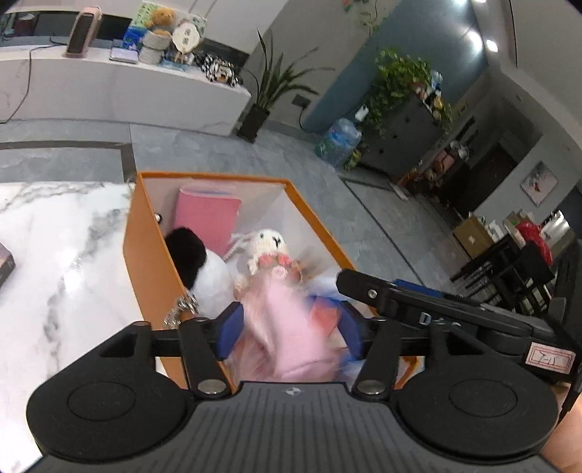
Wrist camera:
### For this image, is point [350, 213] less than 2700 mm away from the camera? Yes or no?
yes

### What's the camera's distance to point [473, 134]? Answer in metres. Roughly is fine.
about 4.12 m

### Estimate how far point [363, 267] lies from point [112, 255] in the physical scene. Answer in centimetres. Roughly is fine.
about 129 cm

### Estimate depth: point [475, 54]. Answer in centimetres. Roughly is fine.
about 215 cm

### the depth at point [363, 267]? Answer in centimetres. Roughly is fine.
about 141 cm

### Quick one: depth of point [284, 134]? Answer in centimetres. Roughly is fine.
about 211 cm

